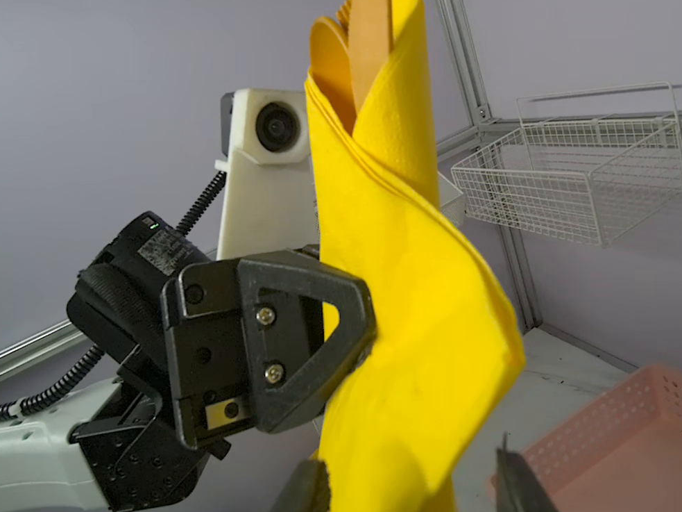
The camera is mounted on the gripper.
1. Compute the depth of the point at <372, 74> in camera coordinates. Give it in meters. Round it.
About 0.13 meters.
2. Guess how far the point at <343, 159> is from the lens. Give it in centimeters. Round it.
About 14 centimeters.
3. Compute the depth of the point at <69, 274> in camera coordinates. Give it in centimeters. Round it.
About 69 centimeters.
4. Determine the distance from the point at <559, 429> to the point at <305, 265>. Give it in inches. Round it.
About 22 inches.
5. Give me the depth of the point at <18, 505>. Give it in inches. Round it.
About 13 inches.
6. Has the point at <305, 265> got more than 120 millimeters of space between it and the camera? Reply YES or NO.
YES.
